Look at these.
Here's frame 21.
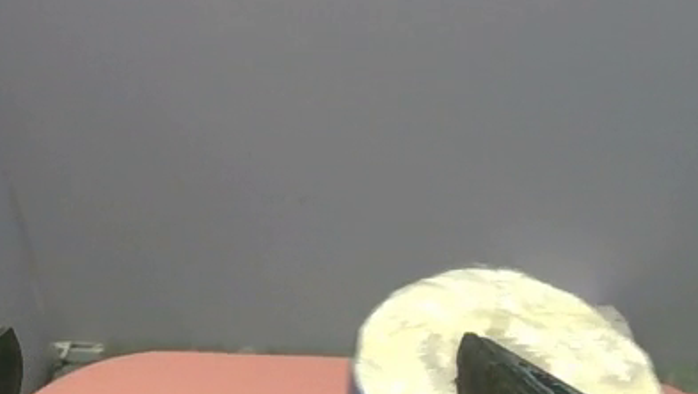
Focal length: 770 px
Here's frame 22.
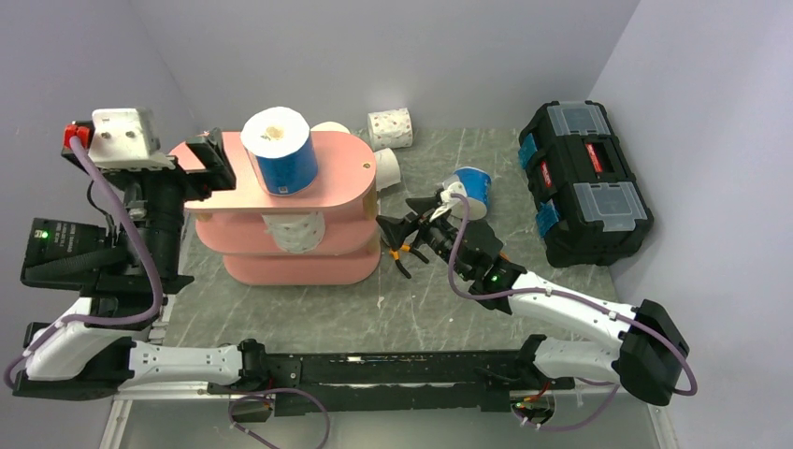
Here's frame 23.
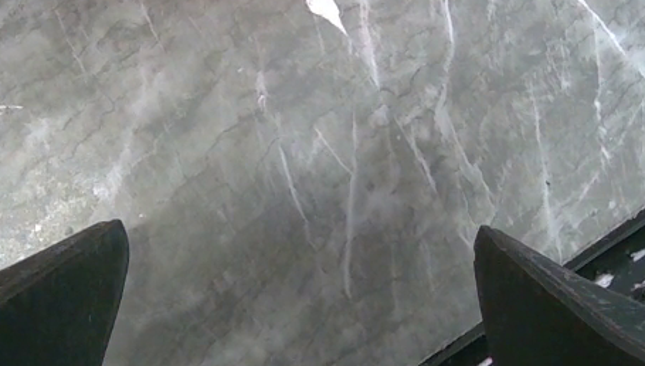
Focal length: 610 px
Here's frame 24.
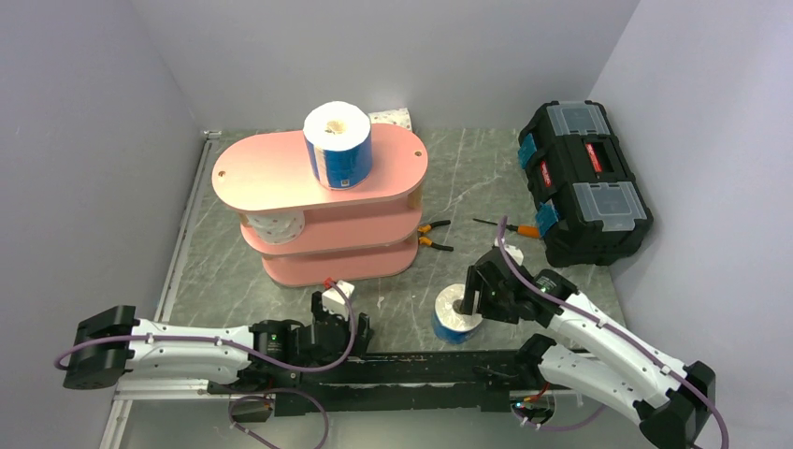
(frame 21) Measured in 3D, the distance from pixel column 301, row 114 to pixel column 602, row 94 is 279 millimetres.
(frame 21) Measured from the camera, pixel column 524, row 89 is 737 millimetres away.
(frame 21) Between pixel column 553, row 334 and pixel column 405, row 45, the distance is 456 millimetres.
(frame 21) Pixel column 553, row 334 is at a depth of 297 millimetres.
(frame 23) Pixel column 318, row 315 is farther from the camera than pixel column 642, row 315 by 92 millimetres.
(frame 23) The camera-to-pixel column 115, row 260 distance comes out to 142 millimetres.
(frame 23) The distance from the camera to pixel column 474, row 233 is 197 millimetres.
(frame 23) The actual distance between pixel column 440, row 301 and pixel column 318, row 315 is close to 39 millimetres.
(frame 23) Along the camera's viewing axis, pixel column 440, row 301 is 193 millimetres out.
